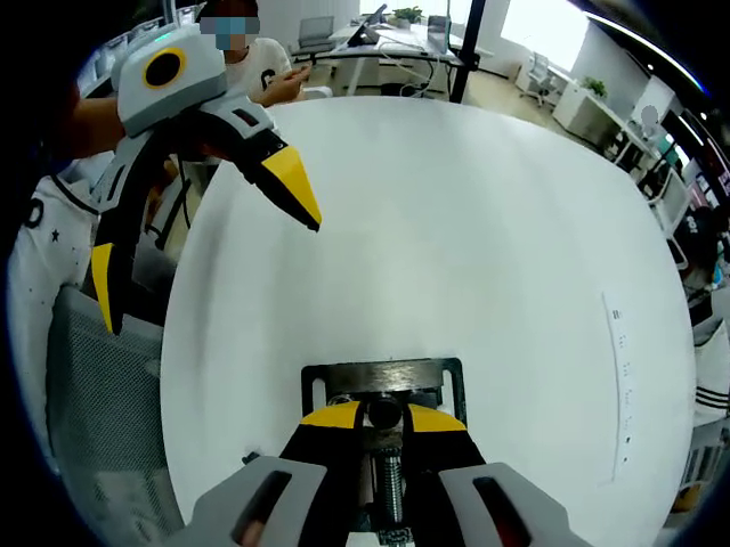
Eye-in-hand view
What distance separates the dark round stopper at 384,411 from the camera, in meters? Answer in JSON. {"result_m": 0.114}
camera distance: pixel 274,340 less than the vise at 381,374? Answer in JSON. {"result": false}
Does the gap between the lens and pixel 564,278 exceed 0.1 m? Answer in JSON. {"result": true}
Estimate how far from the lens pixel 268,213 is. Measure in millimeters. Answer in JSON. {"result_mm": 262}
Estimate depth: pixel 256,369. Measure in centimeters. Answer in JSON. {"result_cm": 19.6}
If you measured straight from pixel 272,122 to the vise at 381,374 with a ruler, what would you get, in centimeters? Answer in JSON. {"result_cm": 17.8}
